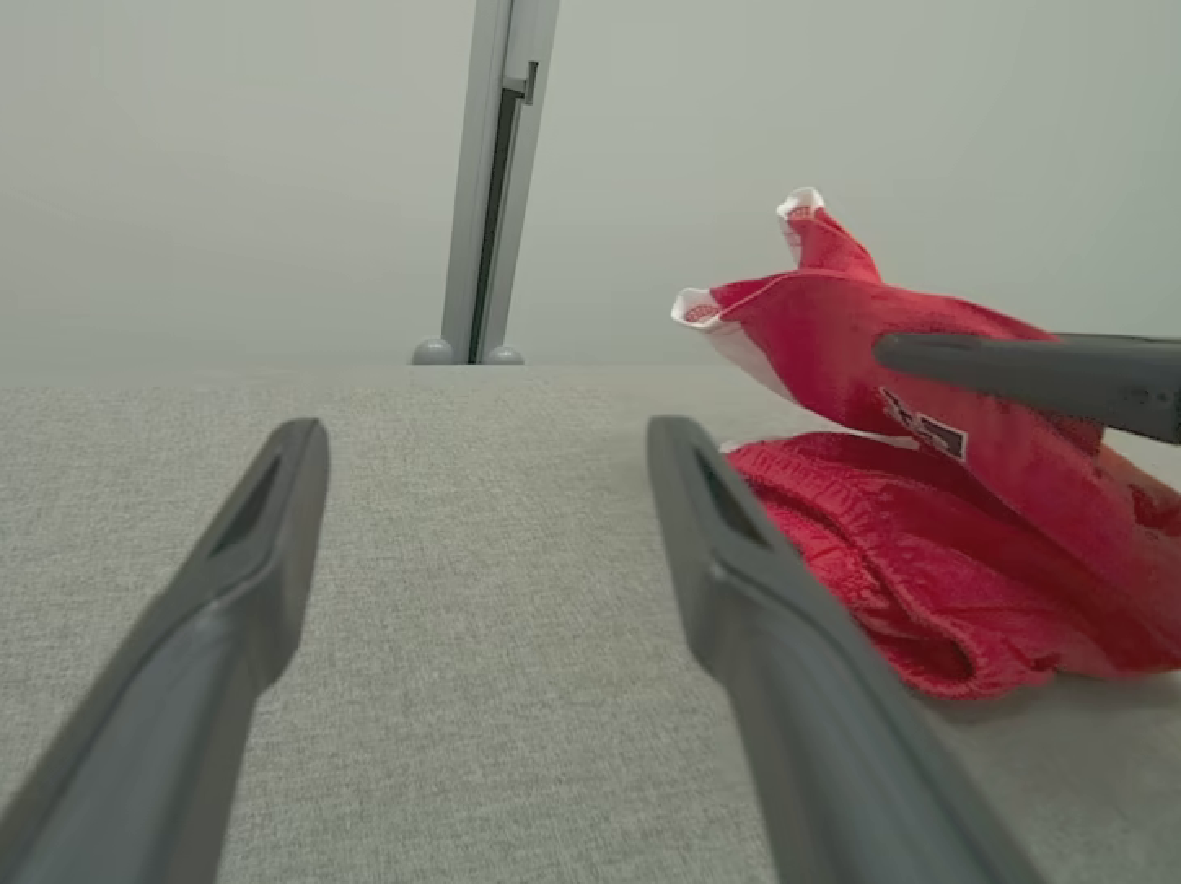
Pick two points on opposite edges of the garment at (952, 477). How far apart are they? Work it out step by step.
Real size ≈ 17.7 cm
Endpoints: (782, 271), (1118, 678)
Size in pixels = √((1118 − 782)² + (678 − 271)²) = 528 px
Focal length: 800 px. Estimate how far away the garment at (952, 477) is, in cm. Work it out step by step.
Distance = focal length × real size / size in pixels = 800 × 17.7 / 528 = 26.8 cm
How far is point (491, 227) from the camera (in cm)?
74.0
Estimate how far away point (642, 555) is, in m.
0.304
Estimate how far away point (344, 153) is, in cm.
66.6
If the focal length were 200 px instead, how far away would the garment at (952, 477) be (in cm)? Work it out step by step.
Distance = focal length × real size / size in pixels = 200 × 17.7 / 528 = 6.7 cm
